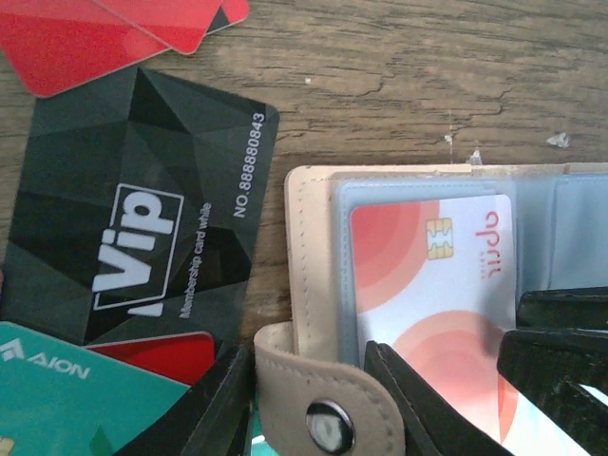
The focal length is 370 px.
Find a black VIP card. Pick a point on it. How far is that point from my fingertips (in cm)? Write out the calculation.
Where the fingertips would meet: pixel (310, 366), depth ≈ 9.5 cm
Black VIP card: pixel (146, 166), depth ≈ 8.8 cm
Forward = object depth - fingertip depth = 8.8 - 9.5 = -0.7 cm
Right of the fingertips ≈ -3.9 cm
Down from the fingertips ≈ -5.0 cm
Distance = sqrt(forward^2 + right^2 + down^2) = sqrt((-0.7)^2 + (-3.9)^2 + (-5.0)^2) = 6.4 cm
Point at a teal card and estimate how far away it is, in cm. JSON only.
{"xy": [72, 401], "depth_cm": 8.4}
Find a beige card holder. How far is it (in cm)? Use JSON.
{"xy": [300, 374], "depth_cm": 7.5}
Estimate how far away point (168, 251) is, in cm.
9.1
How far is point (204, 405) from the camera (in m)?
0.063
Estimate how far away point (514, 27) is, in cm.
12.1
